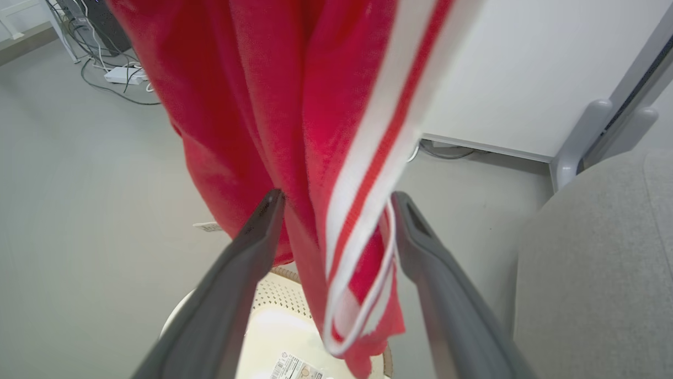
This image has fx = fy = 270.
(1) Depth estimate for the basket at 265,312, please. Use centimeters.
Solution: around 50.8 cm
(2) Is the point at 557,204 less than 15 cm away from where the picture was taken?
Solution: no
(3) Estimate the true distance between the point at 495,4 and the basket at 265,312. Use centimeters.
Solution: around 69.2 cm
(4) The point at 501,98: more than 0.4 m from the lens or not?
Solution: yes
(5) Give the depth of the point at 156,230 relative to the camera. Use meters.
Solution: around 0.682 m
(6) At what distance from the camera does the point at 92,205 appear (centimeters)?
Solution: around 75.8 cm
